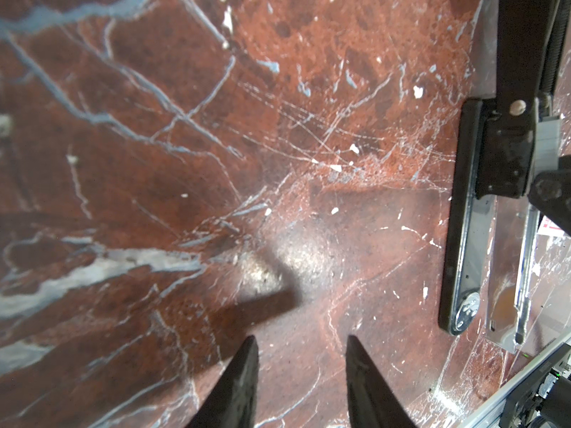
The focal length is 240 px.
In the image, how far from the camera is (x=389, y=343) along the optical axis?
0.484ft

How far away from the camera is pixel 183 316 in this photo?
0.088m

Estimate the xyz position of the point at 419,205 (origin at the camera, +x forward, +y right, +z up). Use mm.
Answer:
(127, 74, 4)

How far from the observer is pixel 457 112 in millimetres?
121

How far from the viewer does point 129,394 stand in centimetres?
8.7

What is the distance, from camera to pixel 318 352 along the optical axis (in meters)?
0.122

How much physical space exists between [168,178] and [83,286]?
0.037 meters

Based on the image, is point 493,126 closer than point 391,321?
Yes

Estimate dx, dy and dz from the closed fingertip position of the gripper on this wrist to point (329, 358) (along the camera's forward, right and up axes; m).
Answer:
(0.032, 0.018, -0.021)

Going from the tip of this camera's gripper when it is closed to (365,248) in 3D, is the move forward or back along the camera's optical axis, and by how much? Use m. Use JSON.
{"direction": "forward", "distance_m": 0.024}

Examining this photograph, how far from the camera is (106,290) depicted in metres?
0.076

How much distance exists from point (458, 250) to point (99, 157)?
0.579ft

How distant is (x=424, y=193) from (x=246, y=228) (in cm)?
9.9

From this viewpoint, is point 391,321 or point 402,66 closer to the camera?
point 402,66

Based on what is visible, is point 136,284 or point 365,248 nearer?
point 136,284

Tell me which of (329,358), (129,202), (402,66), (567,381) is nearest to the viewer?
(129,202)

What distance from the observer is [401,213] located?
0.402 feet

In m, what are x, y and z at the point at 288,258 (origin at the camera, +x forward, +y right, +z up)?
(0.100, 0.002, -0.017)

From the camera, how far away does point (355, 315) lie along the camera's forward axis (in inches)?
5.00

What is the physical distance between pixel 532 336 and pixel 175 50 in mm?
447

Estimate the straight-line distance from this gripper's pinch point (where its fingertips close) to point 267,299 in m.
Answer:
0.022

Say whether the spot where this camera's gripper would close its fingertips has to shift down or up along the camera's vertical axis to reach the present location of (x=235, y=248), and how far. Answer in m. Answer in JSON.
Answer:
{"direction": "up", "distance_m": 0.039}

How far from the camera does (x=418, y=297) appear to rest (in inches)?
5.87

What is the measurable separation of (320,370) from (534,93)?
16.0 cm

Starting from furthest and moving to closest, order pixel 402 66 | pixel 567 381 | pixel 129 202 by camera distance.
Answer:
pixel 567 381, pixel 402 66, pixel 129 202

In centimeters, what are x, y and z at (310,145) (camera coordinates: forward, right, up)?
(9.1, 1.0, 2.4)

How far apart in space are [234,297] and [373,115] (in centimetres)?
9.0
